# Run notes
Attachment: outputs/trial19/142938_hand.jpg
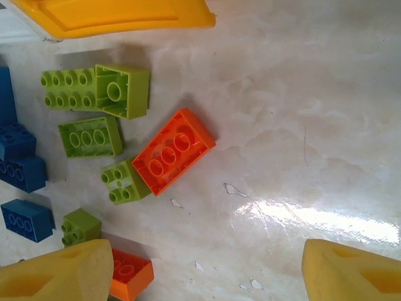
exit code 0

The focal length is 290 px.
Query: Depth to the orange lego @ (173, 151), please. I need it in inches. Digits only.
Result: 7.6
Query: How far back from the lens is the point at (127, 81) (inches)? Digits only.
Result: 7.6
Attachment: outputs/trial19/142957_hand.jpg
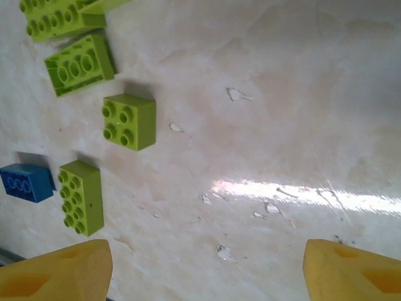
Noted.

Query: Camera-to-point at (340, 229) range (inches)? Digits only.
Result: 6.2
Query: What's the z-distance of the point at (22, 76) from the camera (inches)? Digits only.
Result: 11.0
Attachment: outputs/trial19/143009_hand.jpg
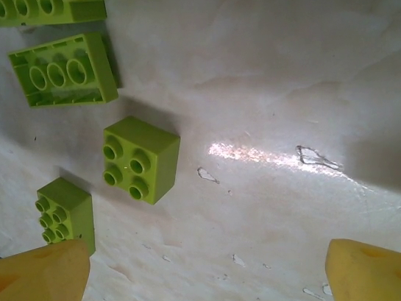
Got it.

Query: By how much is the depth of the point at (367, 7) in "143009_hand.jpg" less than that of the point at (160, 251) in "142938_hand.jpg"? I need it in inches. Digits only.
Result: 6.5
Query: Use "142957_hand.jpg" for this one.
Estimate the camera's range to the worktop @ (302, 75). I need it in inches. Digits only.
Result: 5.6
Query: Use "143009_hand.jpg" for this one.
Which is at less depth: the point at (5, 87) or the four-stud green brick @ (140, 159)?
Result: four-stud green brick @ (140, 159)
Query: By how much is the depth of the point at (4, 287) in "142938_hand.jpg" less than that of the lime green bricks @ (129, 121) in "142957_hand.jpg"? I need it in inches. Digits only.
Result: 4.7
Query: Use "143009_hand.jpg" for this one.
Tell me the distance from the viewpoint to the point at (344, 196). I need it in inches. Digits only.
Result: 4.5
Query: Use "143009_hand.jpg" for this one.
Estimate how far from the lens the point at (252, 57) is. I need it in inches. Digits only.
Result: 4.2
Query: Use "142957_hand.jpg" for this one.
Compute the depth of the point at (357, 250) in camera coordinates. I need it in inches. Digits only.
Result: 3.1
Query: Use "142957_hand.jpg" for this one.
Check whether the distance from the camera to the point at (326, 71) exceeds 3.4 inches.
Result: yes
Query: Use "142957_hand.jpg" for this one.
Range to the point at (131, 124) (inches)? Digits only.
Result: 7.6
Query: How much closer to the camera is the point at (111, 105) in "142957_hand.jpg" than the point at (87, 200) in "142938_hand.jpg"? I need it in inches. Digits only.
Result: 3.5
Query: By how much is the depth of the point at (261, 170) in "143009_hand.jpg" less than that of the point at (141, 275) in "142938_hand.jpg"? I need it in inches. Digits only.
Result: 4.8
